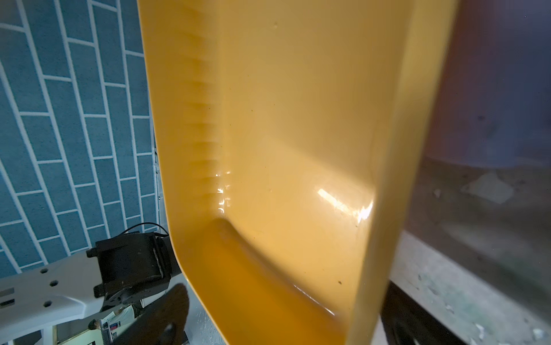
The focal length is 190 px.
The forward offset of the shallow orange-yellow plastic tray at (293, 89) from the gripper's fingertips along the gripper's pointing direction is 8.6 cm.
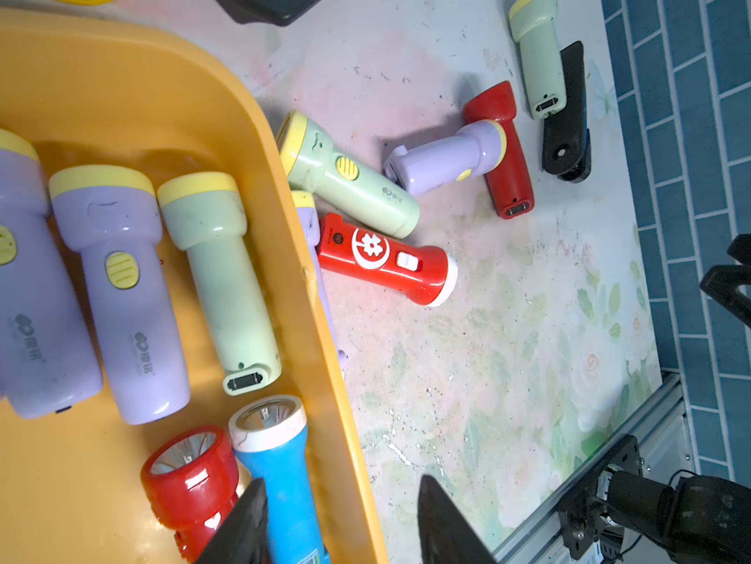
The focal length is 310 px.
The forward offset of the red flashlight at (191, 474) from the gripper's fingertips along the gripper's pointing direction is 4.4 cm.
